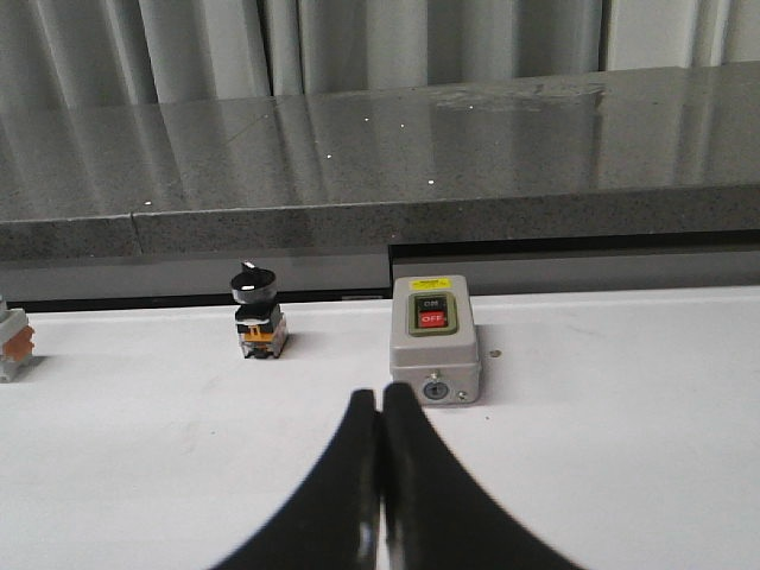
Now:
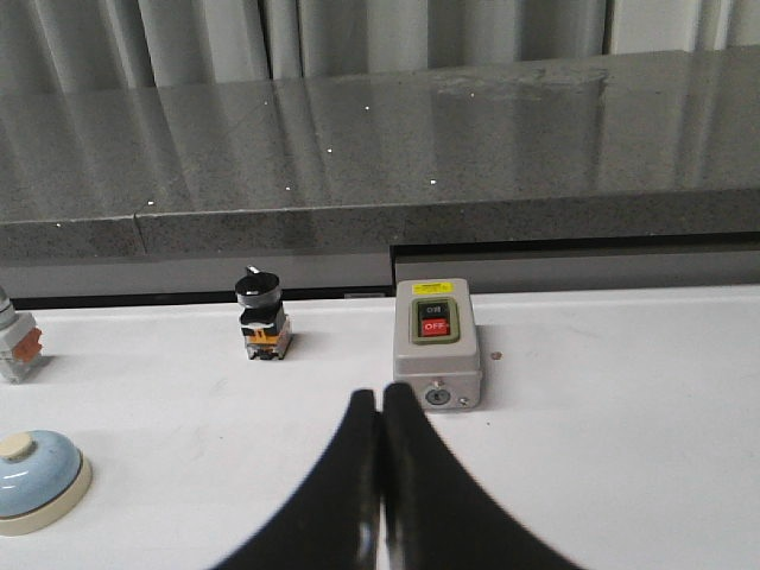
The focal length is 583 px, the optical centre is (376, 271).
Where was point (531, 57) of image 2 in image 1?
[529, 74]
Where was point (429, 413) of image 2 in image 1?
[427, 409]
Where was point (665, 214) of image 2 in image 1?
[665, 211]
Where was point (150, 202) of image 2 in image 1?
[147, 202]
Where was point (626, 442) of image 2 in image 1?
[629, 435]
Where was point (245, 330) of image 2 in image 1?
[240, 327]
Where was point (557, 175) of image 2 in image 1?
[556, 175]
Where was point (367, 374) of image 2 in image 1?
[364, 372]
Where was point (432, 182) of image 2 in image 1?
[430, 182]
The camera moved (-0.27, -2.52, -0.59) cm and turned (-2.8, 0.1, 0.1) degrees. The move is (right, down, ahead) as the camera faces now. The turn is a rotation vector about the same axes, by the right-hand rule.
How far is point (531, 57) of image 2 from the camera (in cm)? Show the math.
In image 1: (529, 74)
Lens distortion: small
With the camera's turn undone = (529, 74) rotated by (2.8, -0.1, -0.1) degrees = (530, 42)
Disparity in y = 42 - 57 = -15 px
Pixels from centre = 42 - 271 = -229 px
Depth = (focal length × move down - pixels from centre × move ahead) / disparity = (583 × (-2.52) - (-229) × (-0.59)) / (-15) = (-1469.16 - 135.11) / (-15) = -1604.27 / (-15) = 107.0 cm
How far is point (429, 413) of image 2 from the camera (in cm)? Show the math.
In image 1: (427, 409)
Lens distortion: small
With the camera's turn undone = (427, 409) rotated by (2.8, -0.1, -0.1) degrees = (426, 379)
Disparity in y = 379 - 413 = -34 px
Pixels from centre = 379 - 271 = 108 px
Depth = (focal length × move down - pixels from centre × move ahead) / disparity = (583 × (-2.52) - 108 × (-0.59)) / (-34) = (-1469.16 - (-63.72)) / (-34) = -1405.44 / (-34) = 41.3 cm
